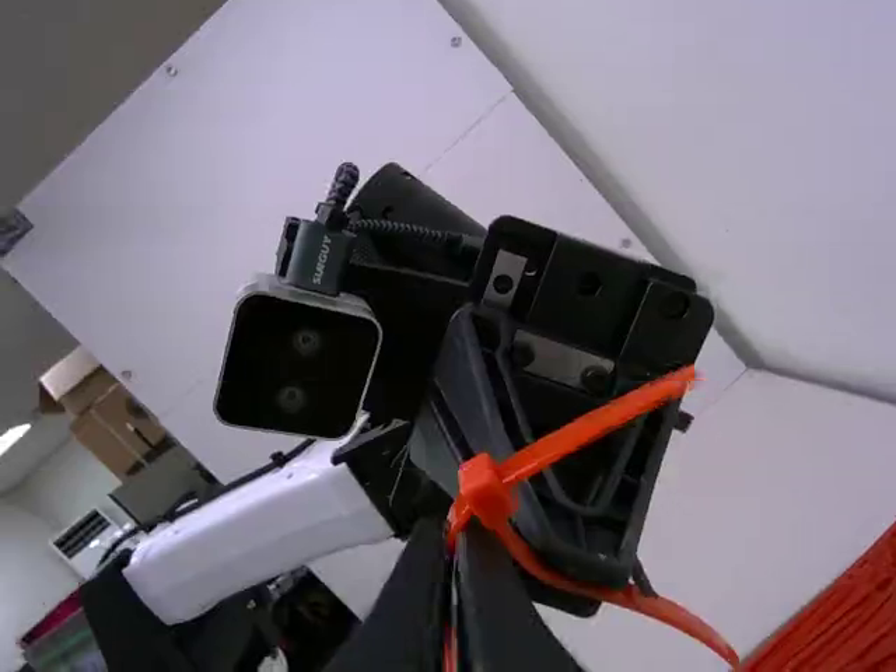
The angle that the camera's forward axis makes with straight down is 85°.
